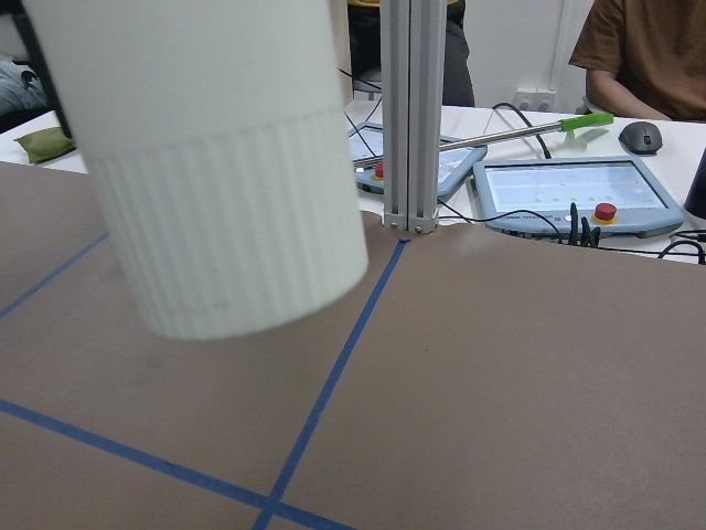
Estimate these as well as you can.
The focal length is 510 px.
Point (405, 479) has a depth from the camera of 39.0 cm.
In this image, the depth of point (12, 51) is roughly 16.5 cm.
Comparing how far point (505, 218) and point (692, 406) are from the camera, the farther is point (505, 218).
